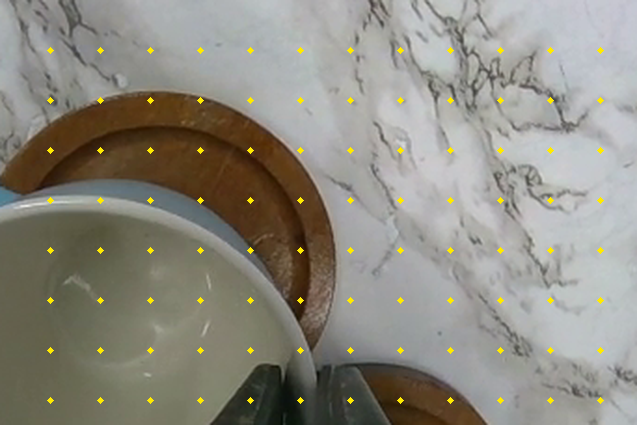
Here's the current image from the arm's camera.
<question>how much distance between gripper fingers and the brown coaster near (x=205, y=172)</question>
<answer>3.9 inches, roughly.</answer>
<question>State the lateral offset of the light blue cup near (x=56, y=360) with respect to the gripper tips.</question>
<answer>Estimate: 2.5 inches left.</answer>
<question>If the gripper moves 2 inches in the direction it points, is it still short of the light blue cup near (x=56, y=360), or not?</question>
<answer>No</answer>
